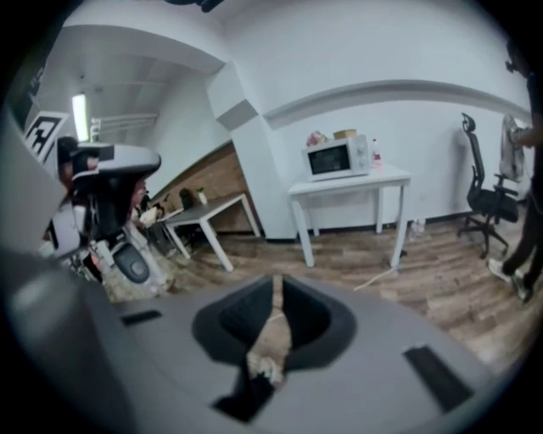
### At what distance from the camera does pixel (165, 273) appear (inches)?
Pixel (165, 273) sits about 64.1in away.

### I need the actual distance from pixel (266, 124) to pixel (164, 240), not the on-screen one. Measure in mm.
Best guess: 2944mm.

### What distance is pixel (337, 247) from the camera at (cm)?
Close to 126.3cm.

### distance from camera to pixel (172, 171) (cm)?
Its depth is about 206.0cm.

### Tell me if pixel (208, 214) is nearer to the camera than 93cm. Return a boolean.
false

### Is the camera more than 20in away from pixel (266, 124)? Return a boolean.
true

